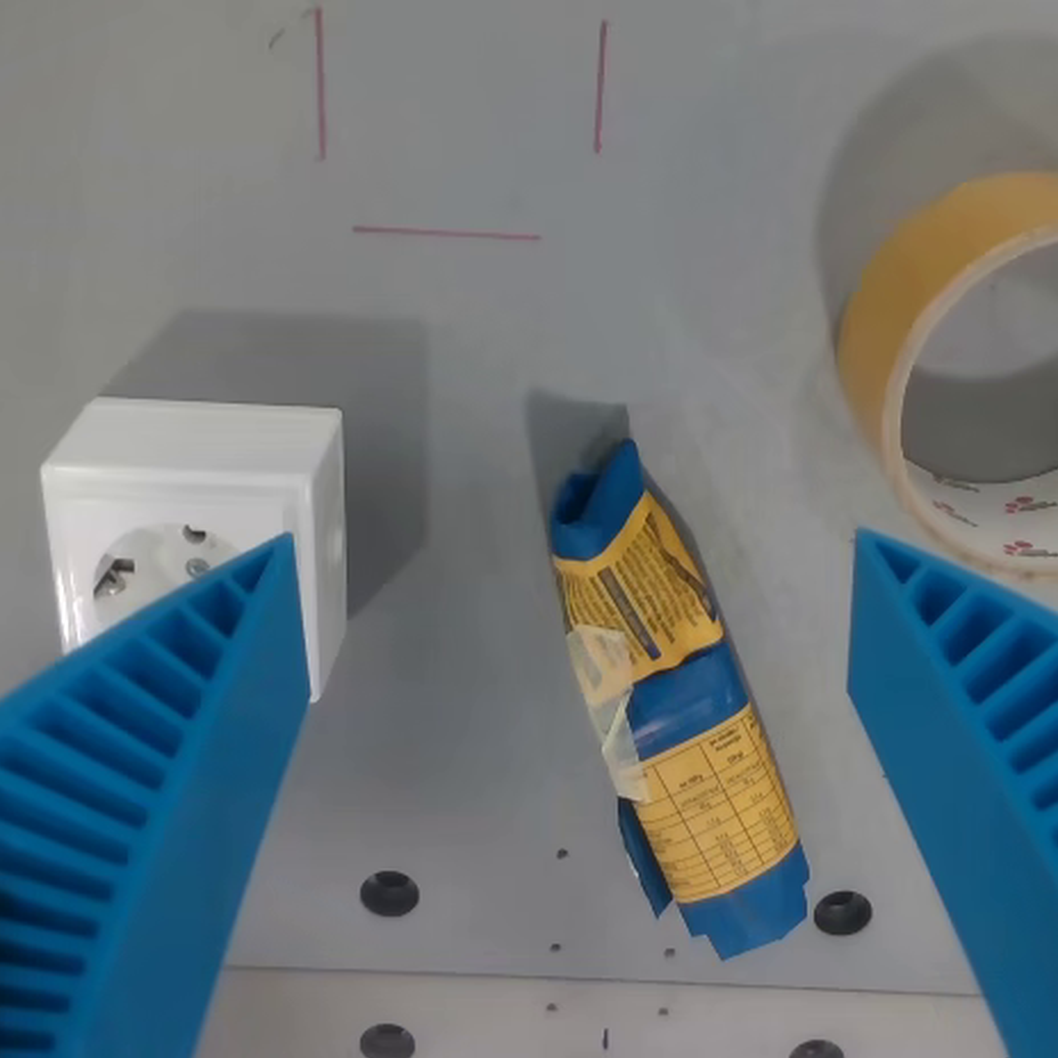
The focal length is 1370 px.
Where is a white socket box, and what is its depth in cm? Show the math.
Location: (201, 525)
Edge pixels: (50, 539), (348, 553)
Size in pixels = sqrt((348 - 50)^2 + (553 - 539)^2) = 298 px
Physical size ≈ 7.2 cm
Depth = focal length * physical size / size in pixels = 1370 * 7.2 / 298 = 33.1 cm
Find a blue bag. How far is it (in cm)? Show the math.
Location: (669, 719)
Edge pixels: (596, 727), (743, 678)
Size in pixels = sqrt((743 - 596)^2 + (727 - 678)^2) = 155 px
Physical size ≈ 4.2 cm
Depth = focal length * physical size / size in pixels = 1370 * 4.2 / 155 = 37.1 cm
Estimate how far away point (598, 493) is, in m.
0.340
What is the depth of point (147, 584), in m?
0.340
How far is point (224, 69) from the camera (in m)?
0.318
